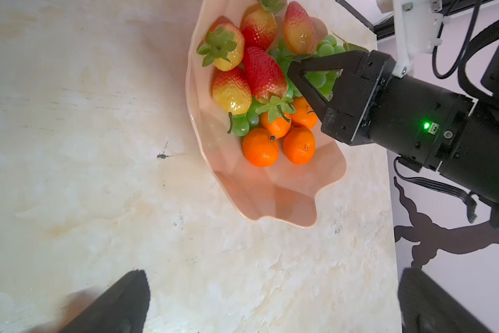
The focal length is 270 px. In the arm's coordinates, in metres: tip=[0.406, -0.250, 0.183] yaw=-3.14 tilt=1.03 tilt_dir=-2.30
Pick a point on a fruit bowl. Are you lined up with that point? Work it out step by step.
Fruit bowl: pixel (276, 190)
Going straight down, the gripper lands at: (109, 241)
Offset right in the picture ~ 0.157 m
Offset up in the picture ~ 0.039 m
Picture right, in the arm's axes = (cos(yaw), sin(yaw)) = (cos(-3.14), sin(-3.14)) = (-1.000, -0.002)
Picture up, in the arm's axes = (-sin(yaw), cos(yaw)) = (0.002, -1.000)
Move = offset right * picture right + offset up * picture up = 0.157 * (-1.000, -0.002) + 0.039 * (0.002, -1.000) = (-0.157, -0.039) m
Target = tip + move = (0.406, -0.250) + (-0.157, -0.039) = (0.249, -0.289) m
Length of the move = sqrt((-0.157)**2 + (-0.039)**2) = 0.162 m
Lined up (within 0.02 m)? 0.162 >= 0.02, so no
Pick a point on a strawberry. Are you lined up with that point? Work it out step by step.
Strawberry: pixel (258, 21)
Going straight down, the gripper lands at: (109, 241)
Offset right in the picture ~ 0.095 m
Offset up in the picture ~ 0.196 m
Picture right, in the arm's axes = (cos(yaw), sin(yaw)) = (cos(-3.14), sin(-3.14)) = (-1.000, -0.002)
Picture up, in the arm's axes = (-sin(yaw), cos(yaw)) = (0.002, -1.000)
Move = offset right * picture right + offset up * picture up = 0.095 * (-1.000, -0.002) + 0.196 * (0.002, -1.000) = (-0.095, -0.196) m
Target = tip + move = (0.406, -0.250) + (-0.095, -0.196) = (0.311, -0.446) m
Length of the move = sqrt((-0.095)**2 + (-0.196)**2) = 0.218 m
Lined up (within 0.02 m)? 0.218 >= 0.02, so no
